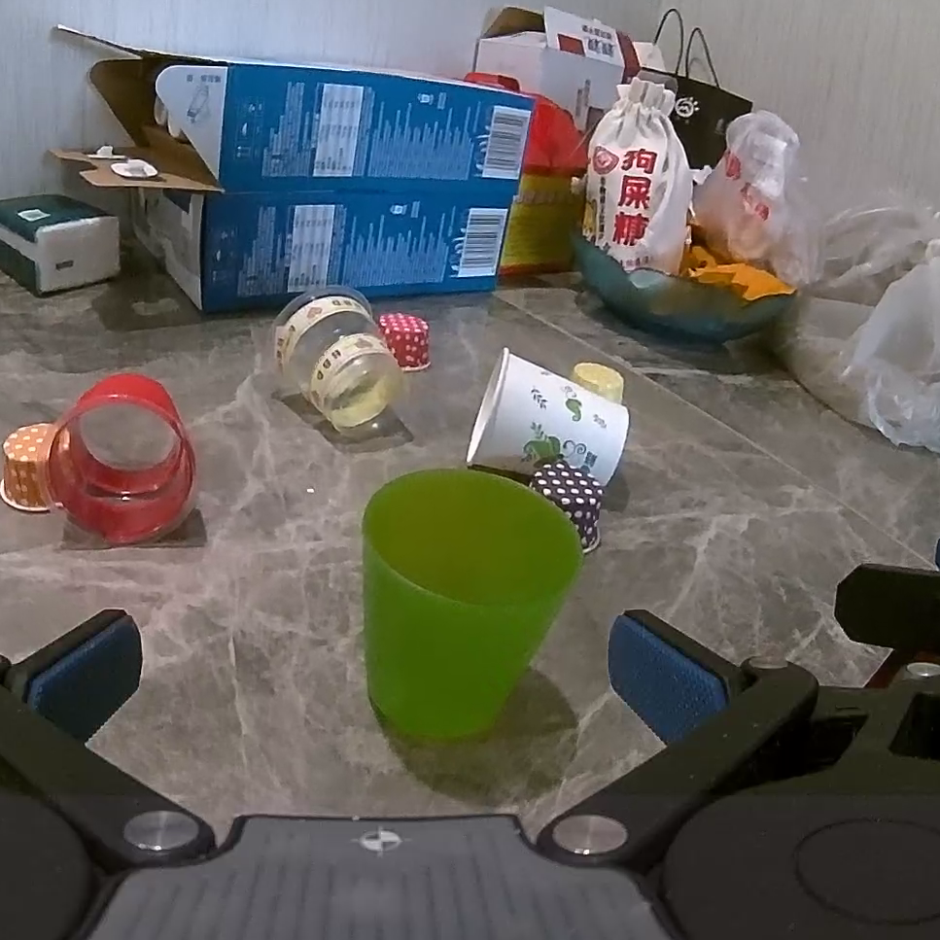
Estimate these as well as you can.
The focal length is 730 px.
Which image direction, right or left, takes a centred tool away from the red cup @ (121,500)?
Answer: right
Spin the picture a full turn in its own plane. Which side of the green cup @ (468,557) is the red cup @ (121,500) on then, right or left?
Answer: left
